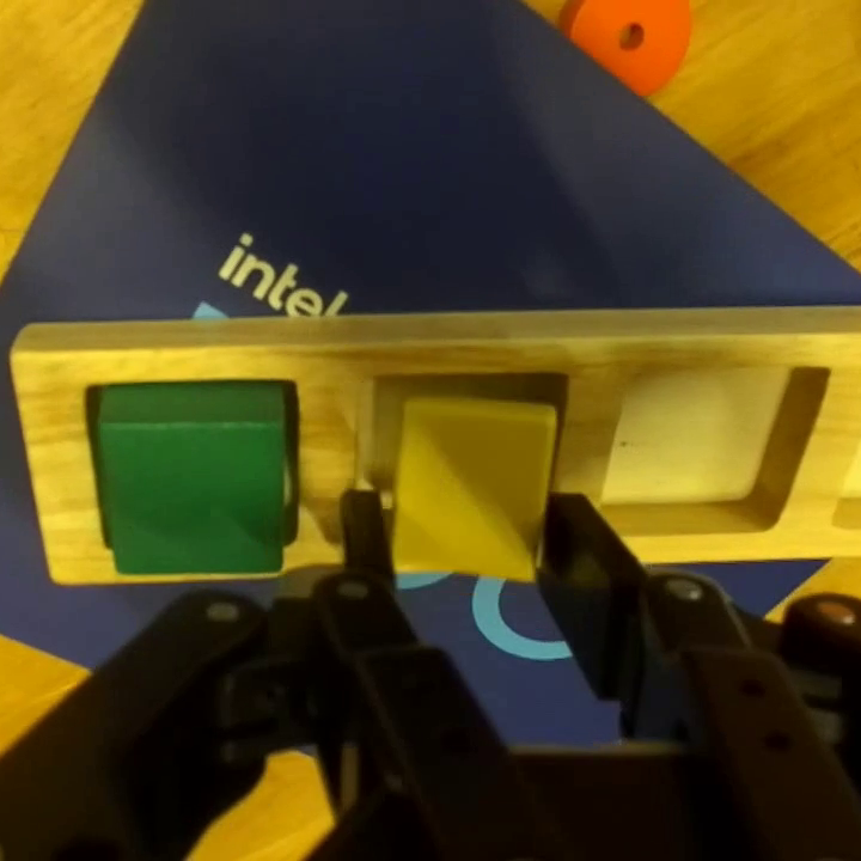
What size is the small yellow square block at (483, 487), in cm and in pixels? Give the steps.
Real size ≈ 2.8 cm
Opposite edges: (393, 480), (547, 492)
Size in the image = √((547 − 393)² + (492 − 480)²) = 154 px
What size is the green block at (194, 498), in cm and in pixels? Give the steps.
Real size ≈ 3.7 cm
Opposite edges: (191, 383), (197, 572)
Size in the image = √((197 − 191)² + (572 − 383)²) = 189 px
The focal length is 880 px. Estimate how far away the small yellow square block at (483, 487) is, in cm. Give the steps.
Depth = focal length × real size ÷ size in the image = 880 × 2.8 ÷ 154 = 16.0 cm
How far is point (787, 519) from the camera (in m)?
0.186
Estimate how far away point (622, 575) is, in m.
0.137
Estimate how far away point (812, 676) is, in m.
0.117
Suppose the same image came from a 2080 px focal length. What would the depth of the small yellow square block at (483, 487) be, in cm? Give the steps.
Depth = focal length × real size ÷ size in the image = 2080 × 2.8 ÷ 154 = 37.8 cm
